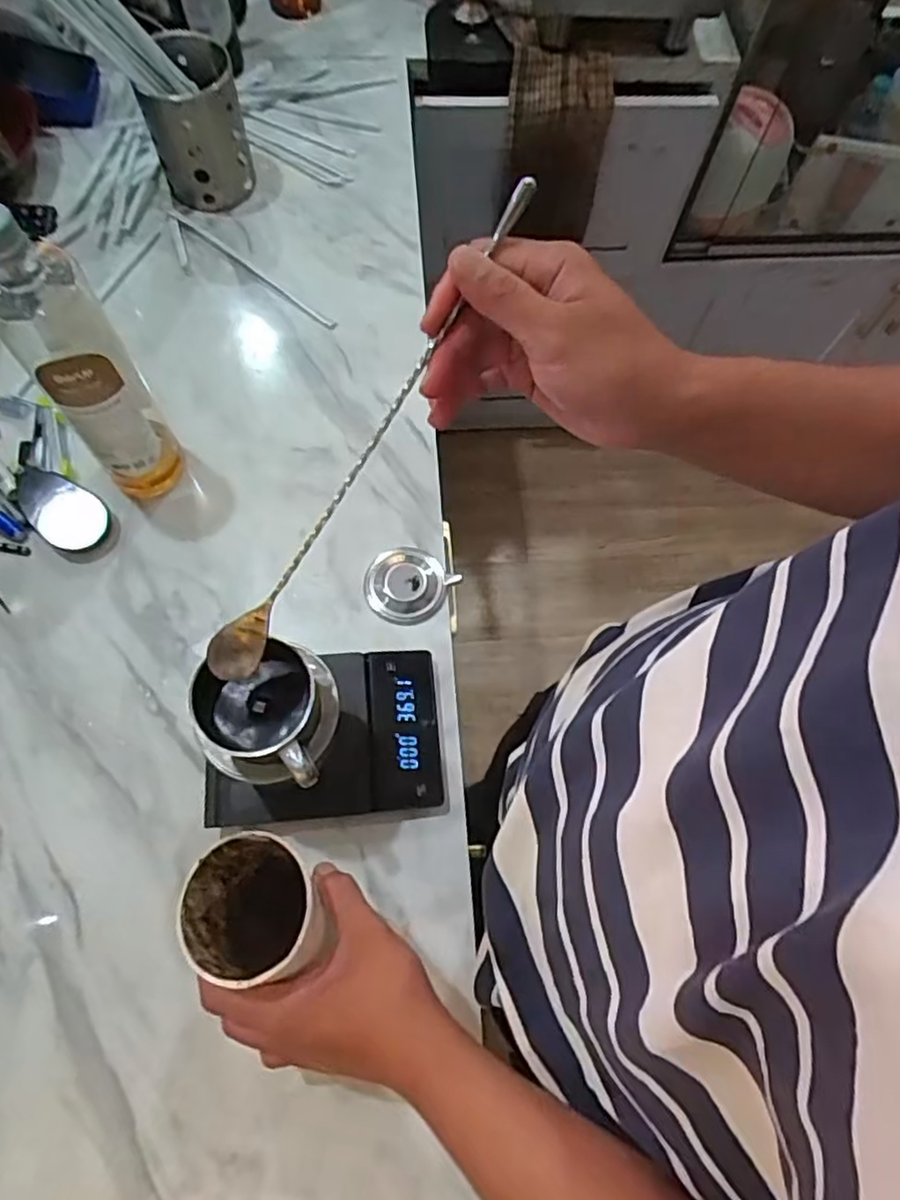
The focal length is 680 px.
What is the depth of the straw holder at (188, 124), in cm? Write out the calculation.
Opposite edges: (172, 30), (213, 213)
Actual size parallel to the image plane ≈ 20.5 cm
Apparent size = √((213 - 172)² + (213 - 30)²) = 188 px
Depth = focal length · actual size / apparent size = 680 · 20.5 / 188 = 74.1 cm
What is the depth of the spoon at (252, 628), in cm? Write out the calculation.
Opposite edges: (520, 179), (226, 680)
Actual size parallel to the image plane ≈ 30.3 cm
Apparent size = √((520 - 226)² + (680 - 179)²) = 581 px
Depth = focal length · actual size / apparent size = 680 · 30.3 / 581 = 35.5 cm
